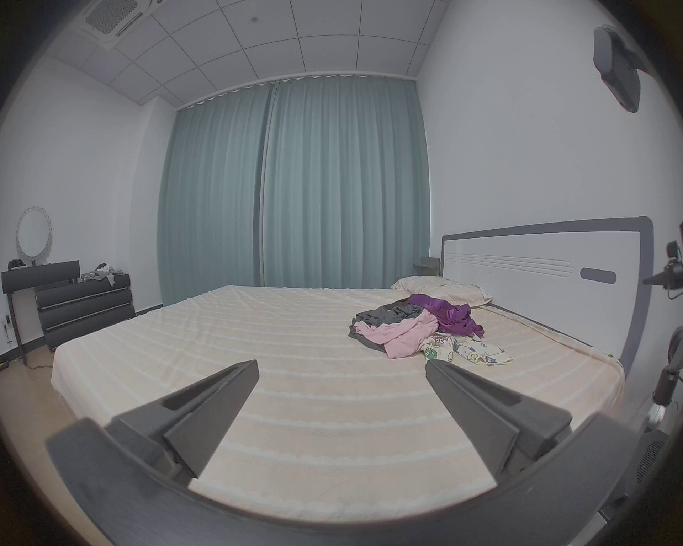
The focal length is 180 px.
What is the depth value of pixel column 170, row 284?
It's roughly 183.7 centimetres from the lens.
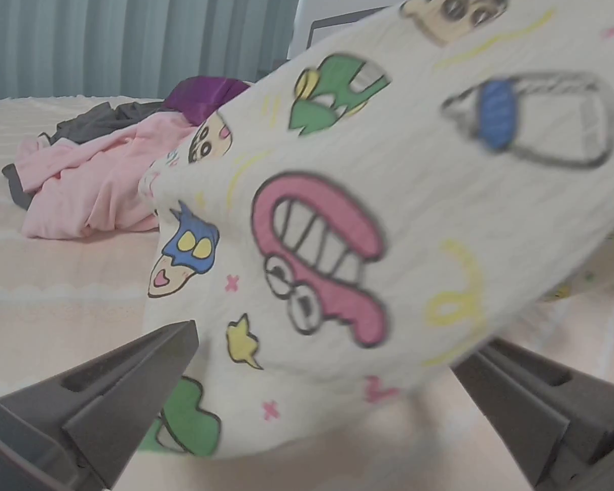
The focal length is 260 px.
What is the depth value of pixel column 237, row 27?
It's roughly 112.7 centimetres from the lens.
